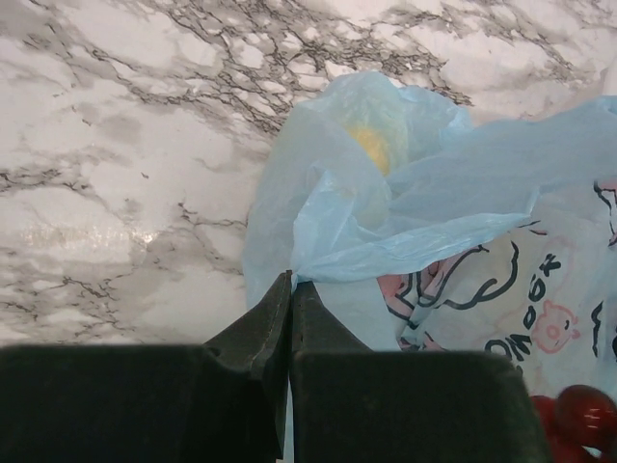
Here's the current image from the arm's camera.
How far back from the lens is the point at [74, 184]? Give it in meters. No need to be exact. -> Around 0.26 m
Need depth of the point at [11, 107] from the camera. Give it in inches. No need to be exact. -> Around 10 in
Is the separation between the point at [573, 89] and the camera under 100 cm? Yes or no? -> Yes
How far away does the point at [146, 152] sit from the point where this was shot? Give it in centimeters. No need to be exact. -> Around 28 cm
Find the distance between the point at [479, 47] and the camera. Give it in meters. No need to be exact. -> Around 0.44 m
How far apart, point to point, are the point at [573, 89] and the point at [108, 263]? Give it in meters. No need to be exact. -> Around 0.60 m
